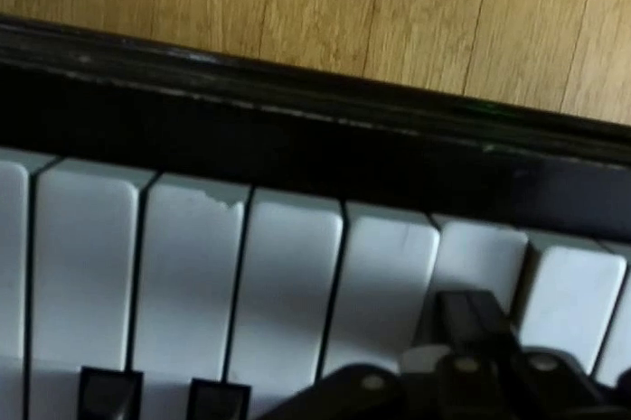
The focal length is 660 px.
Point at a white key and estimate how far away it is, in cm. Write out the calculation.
Pixel: (481, 252)
Endpoints: (437, 252), (521, 272)
Span in pixels = sqrt((521 - 437)**2 + (272 - 252)**2) = 86 px
Real span ~ 2.2 cm
Depth = focal length * real span / span in pixels = 660 * 2.2 / 86 = 16.9 cm
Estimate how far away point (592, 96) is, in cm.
88.9
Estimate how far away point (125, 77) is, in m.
0.164
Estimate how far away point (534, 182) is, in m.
0.174
